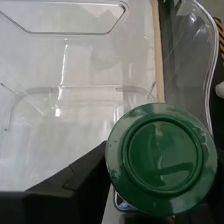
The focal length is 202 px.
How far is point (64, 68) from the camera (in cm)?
20.8
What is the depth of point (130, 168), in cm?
7.5
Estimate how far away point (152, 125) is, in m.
0.082
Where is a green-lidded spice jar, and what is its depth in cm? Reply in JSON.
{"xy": [163, 155], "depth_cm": 7.8}
